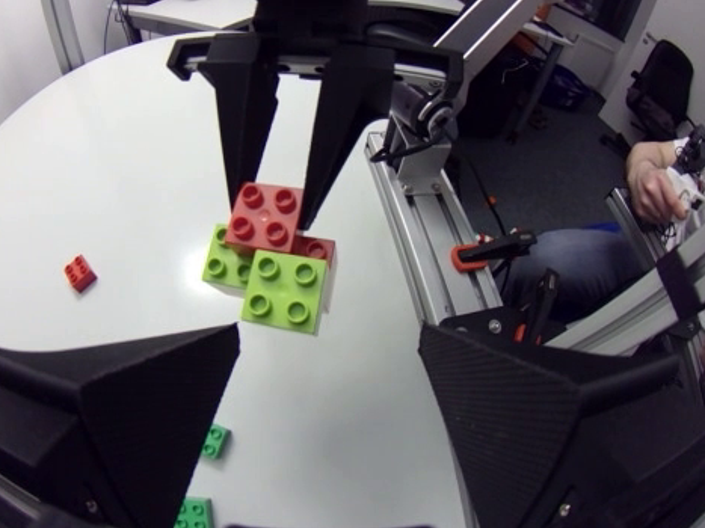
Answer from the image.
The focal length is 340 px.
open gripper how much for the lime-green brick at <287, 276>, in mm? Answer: Roughly 31 mm.
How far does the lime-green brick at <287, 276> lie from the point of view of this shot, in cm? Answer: Roughly 14.1 cm.
